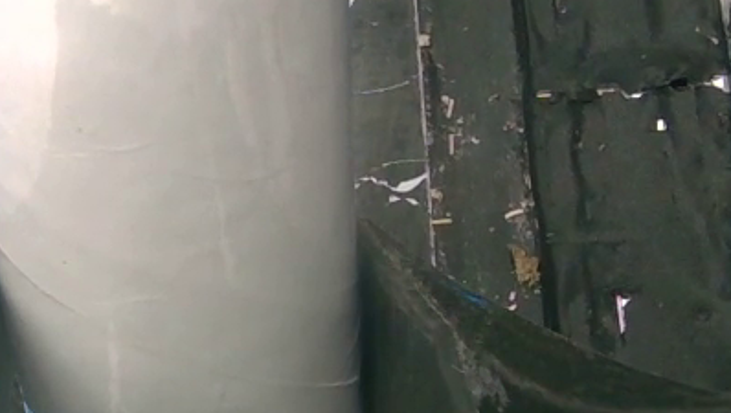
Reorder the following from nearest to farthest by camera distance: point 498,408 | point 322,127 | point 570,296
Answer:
1. point 498,408
2. point 322,127
3. point 570,296

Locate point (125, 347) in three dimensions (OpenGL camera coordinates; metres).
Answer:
(-0.030, -0.018, -0.098)

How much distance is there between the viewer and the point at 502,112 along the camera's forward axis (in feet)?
0.977

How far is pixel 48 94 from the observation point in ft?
0.279

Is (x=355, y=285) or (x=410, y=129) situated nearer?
(x=355, y=285)

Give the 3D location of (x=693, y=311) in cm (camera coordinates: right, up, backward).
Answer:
(9.9, -3.2, -27.7)

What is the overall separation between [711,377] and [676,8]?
4.79 inches

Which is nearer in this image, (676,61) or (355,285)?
(355,285)

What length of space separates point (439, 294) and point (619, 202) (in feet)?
0.631

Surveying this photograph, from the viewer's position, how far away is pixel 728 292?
27.7 centimetres

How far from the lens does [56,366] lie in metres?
0.103

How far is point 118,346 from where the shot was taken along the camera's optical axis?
99mm

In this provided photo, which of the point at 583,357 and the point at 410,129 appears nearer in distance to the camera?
the point at 583,357

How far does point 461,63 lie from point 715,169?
3.46 inches

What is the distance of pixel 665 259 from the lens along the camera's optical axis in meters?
0.281

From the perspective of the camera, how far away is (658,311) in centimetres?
27.9

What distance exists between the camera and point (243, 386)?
0.343 feet

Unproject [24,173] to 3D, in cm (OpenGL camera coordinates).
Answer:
(-4.1, 0.4, -9.0)

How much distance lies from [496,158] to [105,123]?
8.73 inches

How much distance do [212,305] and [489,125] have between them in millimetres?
212

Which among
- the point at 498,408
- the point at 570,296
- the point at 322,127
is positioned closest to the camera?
the point at 498,408

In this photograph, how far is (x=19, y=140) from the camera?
88 mm

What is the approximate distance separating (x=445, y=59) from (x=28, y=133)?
0.231 m
